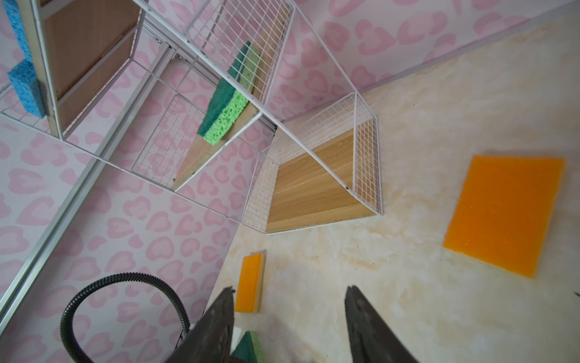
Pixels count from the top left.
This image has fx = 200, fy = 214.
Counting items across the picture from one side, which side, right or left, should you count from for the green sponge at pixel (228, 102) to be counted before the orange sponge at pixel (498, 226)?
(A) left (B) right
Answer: A
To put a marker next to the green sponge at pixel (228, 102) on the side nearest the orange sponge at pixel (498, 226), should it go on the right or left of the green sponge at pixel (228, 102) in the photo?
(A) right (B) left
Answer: A
